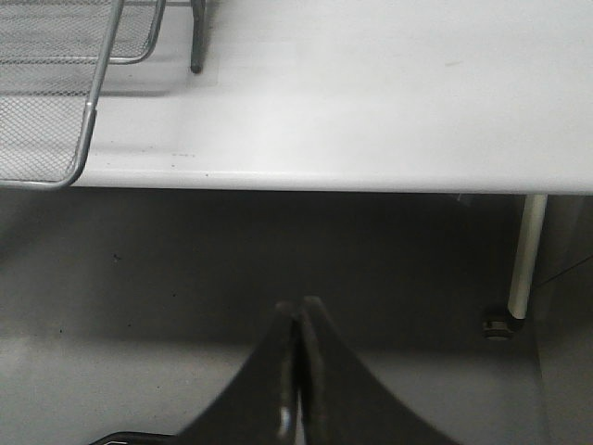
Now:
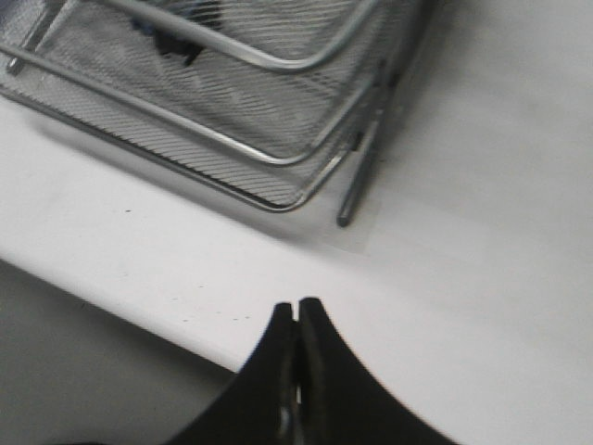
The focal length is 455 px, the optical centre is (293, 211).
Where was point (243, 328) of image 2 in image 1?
[148, 155]
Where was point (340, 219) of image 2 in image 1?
[192, 68]
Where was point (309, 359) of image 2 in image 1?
on the gripper
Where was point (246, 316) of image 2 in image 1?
[148, 148]
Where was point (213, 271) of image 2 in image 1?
[114, 130]
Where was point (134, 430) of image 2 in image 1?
[146, 417]
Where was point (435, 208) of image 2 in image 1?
[256, 42]
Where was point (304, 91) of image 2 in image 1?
out of view
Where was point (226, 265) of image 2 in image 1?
[122, 124]
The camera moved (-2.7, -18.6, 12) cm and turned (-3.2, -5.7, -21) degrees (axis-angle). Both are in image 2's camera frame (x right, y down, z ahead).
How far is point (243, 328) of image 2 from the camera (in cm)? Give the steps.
Same point in image 1: (148, 155)
Lens distortion: small
With the camera's turn undone = (148, 155) rotated by (3.2, 5.7, 21) degrees = (228, 91)
Parallax in y = 91 − 328 = -237 px
Pixels from centre = 91 − 211 = -120 px
Depth = (focal length × move down − pixels from centre × move ahead) ÷ parallax = (455 × (-18.6) − (-120) × 12) ÷ (-237) = (-8463 − (-1440)) ÷ (-237) = -7023 ÷ (-237) = 29.6 cm
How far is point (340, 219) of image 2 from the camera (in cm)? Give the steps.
Same point in image 1: (192, 68)
Lens distortion: small
With the camera's turn undone = (192, 68) rotated by (3.2, 5.7, 21) degrees = (299, 23)
Parallax in y = 23 − 219 = -196 px
Pixels from centre = 23 − 211 = -188 px
Depth = (focal length × move down − pixels from centre × move ahead) ÷ parallax = (455 × (-18.6) − (-188) × 12) ÷ (-196) = (-8463 − (-2256)) ÷ (-196) = -6207 ÷ (-196) = 31.7 cm
